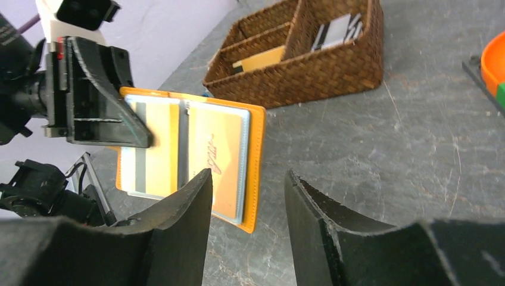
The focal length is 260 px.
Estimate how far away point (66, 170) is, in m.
0.746
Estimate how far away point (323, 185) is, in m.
0.290
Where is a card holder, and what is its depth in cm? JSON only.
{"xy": [236, 116], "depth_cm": 19.1}
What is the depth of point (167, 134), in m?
0.227
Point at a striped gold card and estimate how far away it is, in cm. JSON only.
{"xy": [147, 176], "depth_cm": 23.9}
